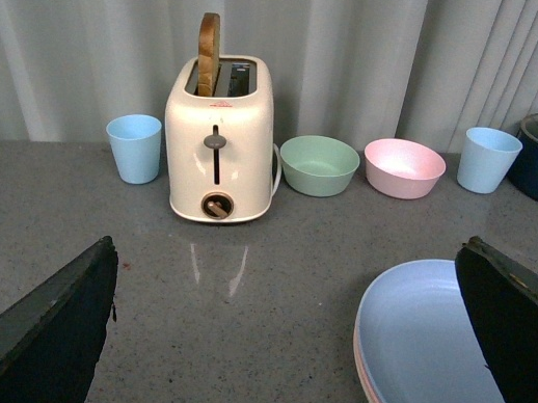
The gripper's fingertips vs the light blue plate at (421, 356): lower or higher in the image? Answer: Higher.
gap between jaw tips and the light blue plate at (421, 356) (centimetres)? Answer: Around 35.5 cm.
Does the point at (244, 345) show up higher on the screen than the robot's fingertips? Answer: No.
